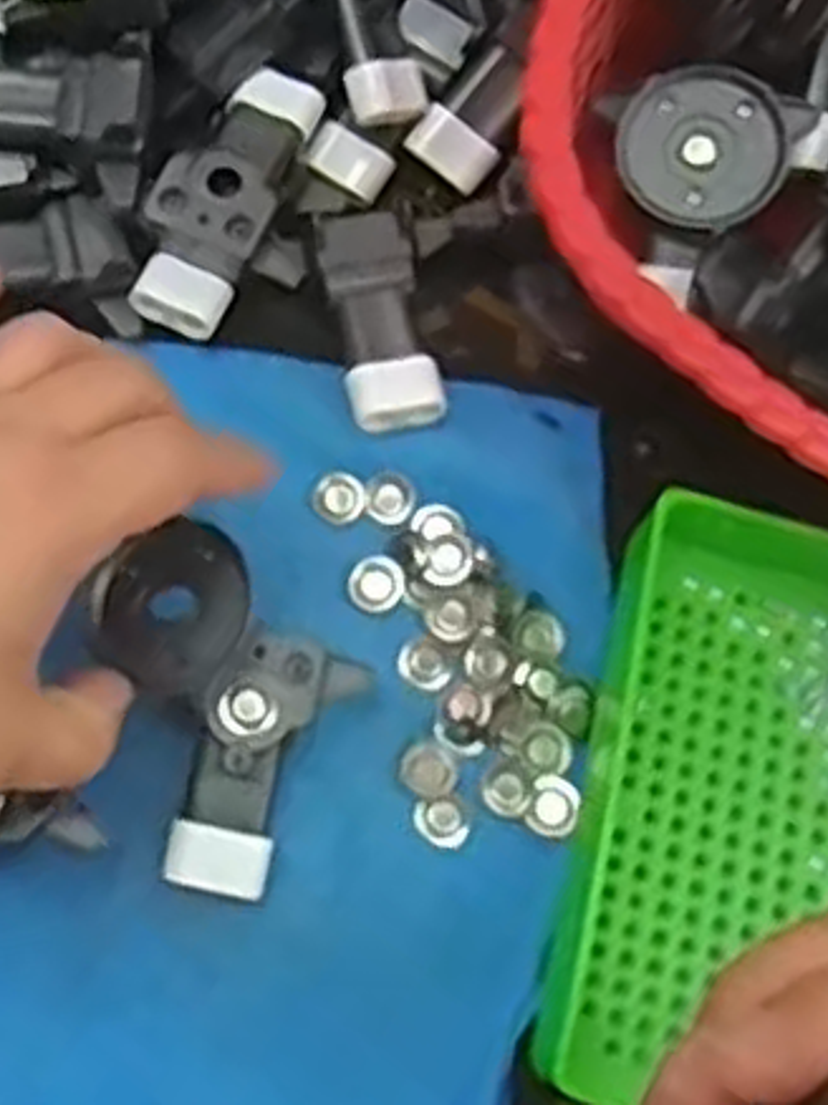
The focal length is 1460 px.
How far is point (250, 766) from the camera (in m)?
0.358
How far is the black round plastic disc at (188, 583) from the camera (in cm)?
35.6
